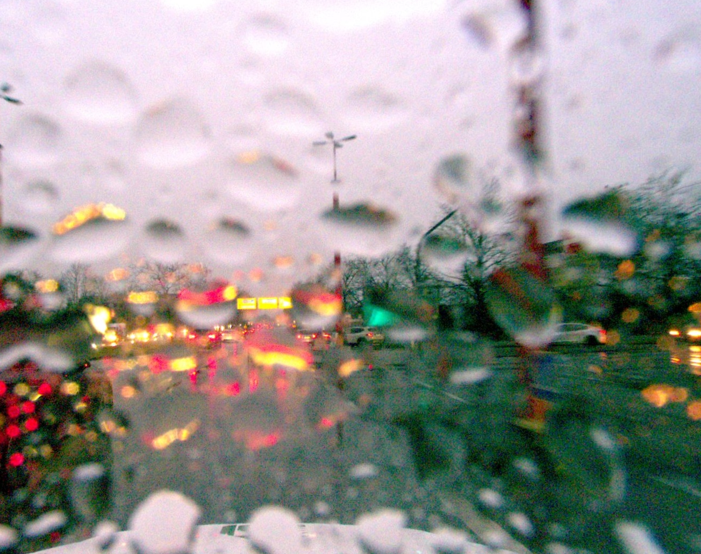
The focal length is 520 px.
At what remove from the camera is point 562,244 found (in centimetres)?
1168

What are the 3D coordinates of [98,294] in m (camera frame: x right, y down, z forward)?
(-12.97, 0.80, 24.81)

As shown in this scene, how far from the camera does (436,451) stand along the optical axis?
667cm

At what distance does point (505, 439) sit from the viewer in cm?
683

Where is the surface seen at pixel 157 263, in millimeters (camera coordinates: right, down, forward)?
(-22106, -1619, 56541)

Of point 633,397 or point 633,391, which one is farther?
point 633,391

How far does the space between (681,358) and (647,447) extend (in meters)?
1.35

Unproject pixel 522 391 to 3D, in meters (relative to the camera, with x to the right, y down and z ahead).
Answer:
(2.03, 1.42, 6.80)

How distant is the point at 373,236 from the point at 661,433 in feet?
80.8

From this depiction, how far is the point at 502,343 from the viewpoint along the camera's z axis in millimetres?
6924

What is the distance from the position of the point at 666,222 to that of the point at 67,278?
126ft

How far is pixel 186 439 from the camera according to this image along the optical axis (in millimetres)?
6605

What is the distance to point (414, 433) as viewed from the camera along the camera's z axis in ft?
24.0

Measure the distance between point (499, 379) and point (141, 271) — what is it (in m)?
55.9

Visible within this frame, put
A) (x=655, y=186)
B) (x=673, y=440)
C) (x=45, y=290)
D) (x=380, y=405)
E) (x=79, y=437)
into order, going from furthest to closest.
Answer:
(x=655, y=186), (x=45, y=290), (x=380, y=405), (x=673, y=440), (x=79, y=437)

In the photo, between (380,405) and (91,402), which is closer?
(91,402)

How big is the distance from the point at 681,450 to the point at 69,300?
25070mm

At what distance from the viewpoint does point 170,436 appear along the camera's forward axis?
6867 mm

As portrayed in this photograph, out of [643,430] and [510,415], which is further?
[643,430]

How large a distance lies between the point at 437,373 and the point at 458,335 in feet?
21.4

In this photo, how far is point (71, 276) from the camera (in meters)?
24.3

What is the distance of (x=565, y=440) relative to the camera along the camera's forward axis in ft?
22.3

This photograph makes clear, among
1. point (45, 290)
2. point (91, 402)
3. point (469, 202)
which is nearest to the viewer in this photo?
point (91, 402)
